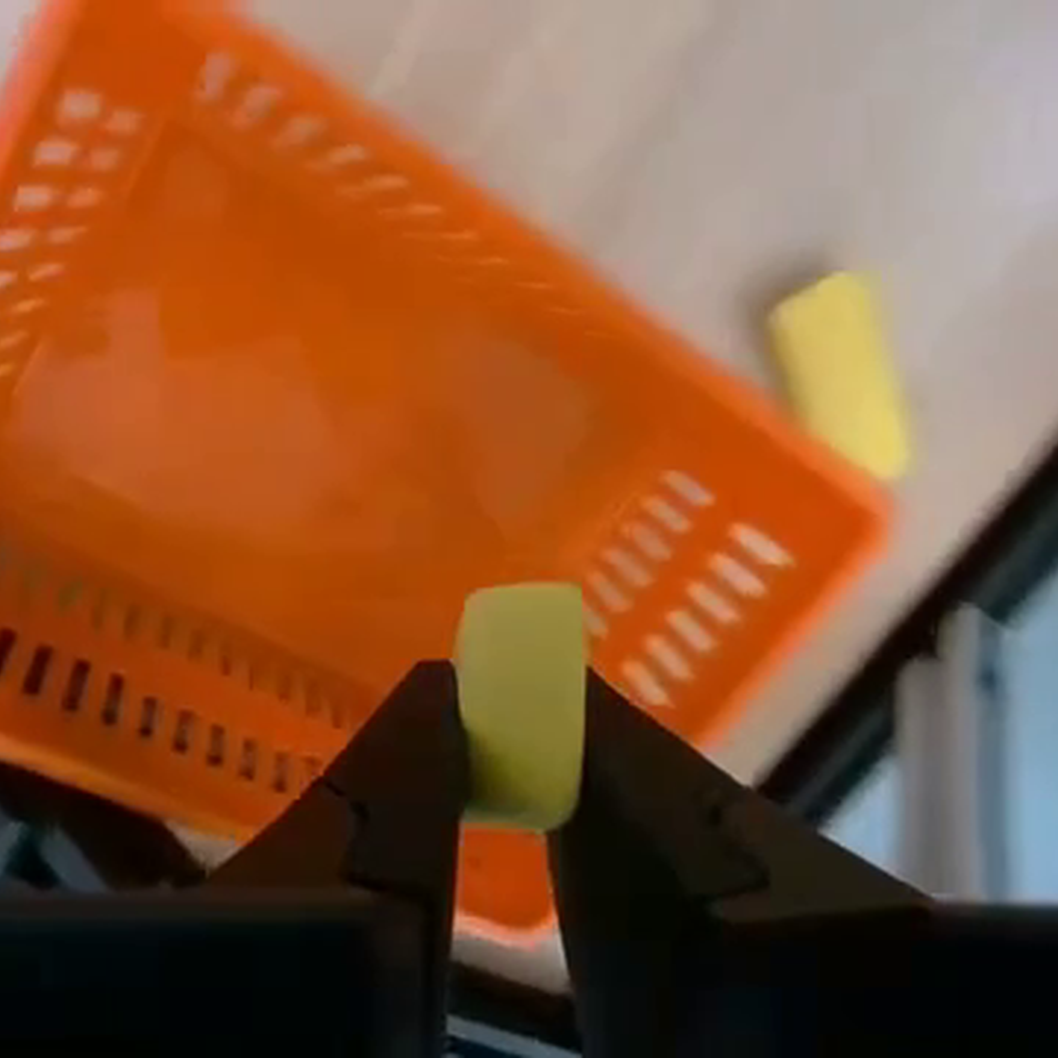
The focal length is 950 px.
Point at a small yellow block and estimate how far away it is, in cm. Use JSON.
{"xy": [518, 692], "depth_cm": 8.6}
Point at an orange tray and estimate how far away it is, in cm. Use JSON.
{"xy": [307, 442], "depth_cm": 20.4}
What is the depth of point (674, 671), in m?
0.195
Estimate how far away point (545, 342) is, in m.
0.201
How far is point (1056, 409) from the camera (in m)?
0.238
